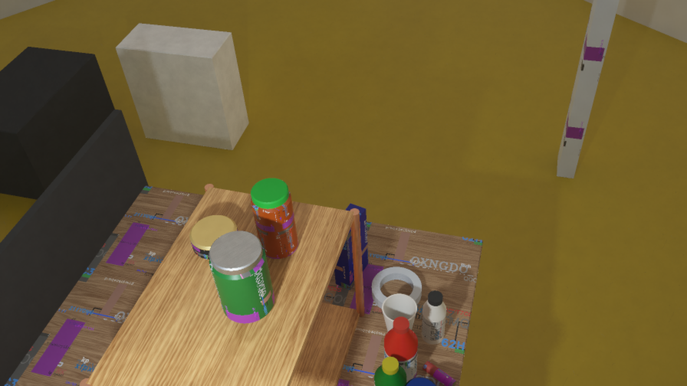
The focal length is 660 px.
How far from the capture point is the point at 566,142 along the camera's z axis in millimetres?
2597

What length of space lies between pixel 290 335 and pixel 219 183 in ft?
6.052

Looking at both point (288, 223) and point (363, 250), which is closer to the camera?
point (288, 223)

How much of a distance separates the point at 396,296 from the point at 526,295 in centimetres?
106.3

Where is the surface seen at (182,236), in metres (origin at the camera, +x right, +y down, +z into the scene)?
(-0.297, 0.080, 1.212)

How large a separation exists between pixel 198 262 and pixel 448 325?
57.4 cm

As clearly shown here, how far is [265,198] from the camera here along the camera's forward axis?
106.8 centimetres

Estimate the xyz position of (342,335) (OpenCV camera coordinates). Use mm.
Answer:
(-2, 306, 1404)

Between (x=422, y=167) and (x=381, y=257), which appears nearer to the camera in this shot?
(x=381, y=257)

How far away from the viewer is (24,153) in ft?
8.514

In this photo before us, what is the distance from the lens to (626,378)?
2055 mm

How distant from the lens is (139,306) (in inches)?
43.34

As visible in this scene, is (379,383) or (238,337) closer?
(238,337)

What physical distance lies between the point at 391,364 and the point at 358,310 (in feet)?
0.836

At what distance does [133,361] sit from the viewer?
1.024 metres

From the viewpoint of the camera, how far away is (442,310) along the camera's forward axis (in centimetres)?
132.5

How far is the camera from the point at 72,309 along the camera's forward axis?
1512 millimetres
